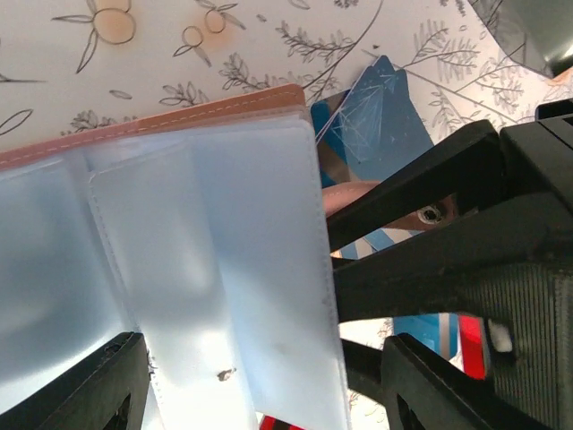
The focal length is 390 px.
How far into the scene is the spot at pixel 250,328, counting from the camera in cm? Return JSON.
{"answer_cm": 10.9}
How far into the scene is the spot at pixel 115,152, counting from the camera in cm? Return JSON.
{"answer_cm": 9.1}
How far into the scene is the spot at pixel 35,218, counting from the camera in cm? Return JSON.
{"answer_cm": 9.0}
How far into the scene is the spot at pixel 55,46, counting from the camera in cm? Return JSON.
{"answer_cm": 9.4}
